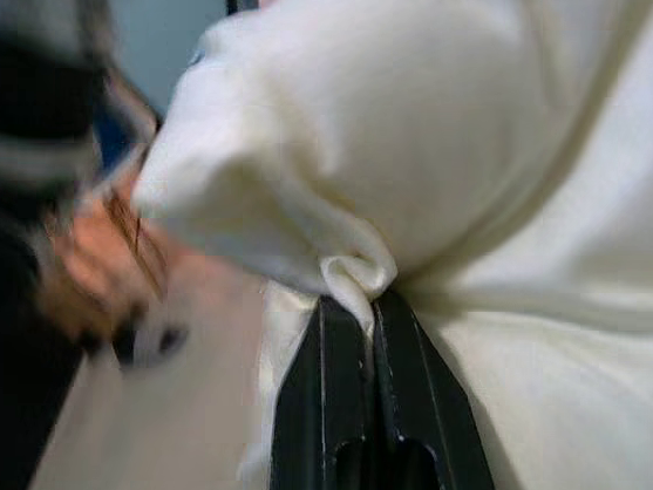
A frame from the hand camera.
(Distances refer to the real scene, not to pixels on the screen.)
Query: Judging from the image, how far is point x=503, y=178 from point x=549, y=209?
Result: About 1 cm.
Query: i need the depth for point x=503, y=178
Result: About 9 cm.
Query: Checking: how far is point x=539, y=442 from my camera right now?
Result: About 8 cm.
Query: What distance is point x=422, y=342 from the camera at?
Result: About 8 cm.
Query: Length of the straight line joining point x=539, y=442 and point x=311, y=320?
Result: About 4 cm.
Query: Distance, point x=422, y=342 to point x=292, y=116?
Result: About 4 cm.
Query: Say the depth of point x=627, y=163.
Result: About 8 cm.
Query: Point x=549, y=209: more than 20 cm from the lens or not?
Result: No.
